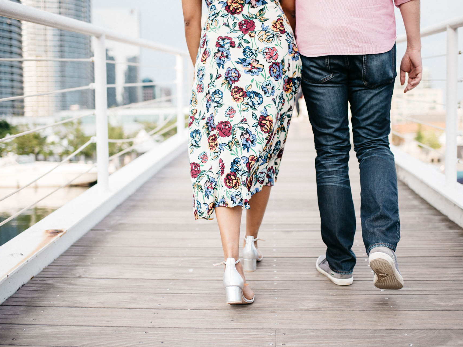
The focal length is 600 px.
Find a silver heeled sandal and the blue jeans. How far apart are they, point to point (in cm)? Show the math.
Silver heeled sandal: at (234, 283), depth ≈ 234.8 cm
Blue jeans: at (367, 148), depth ≈ 249.0 cm
Difference across the image ≈ 76.5 cm
Depth difference = 249.0 − 234.8 = 14.2 cm
Distance = √(difference across the image² + depth difference²) = √(76.5² + 14.2²) = 77.8 cm
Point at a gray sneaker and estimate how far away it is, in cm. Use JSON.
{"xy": [385, 268], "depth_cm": 229.6}
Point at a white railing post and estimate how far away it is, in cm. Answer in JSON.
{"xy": [451, 108], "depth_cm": 340.2}
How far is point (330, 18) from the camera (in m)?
2.38
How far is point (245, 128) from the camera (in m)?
2.38
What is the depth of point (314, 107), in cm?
248.7
